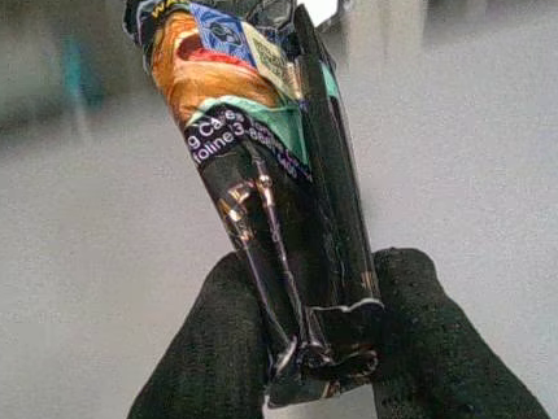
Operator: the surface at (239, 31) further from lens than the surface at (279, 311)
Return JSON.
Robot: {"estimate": true}
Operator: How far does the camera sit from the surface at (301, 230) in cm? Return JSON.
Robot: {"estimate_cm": 8.5}
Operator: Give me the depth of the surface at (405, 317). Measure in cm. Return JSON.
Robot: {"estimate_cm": 7.4}
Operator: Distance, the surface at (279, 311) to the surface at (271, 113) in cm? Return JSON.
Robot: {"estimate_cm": 3.9}
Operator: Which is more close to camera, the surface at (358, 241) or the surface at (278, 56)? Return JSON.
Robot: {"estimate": "surface at (358, 241)"}
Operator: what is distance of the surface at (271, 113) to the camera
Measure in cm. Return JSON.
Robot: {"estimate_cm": 9.9}
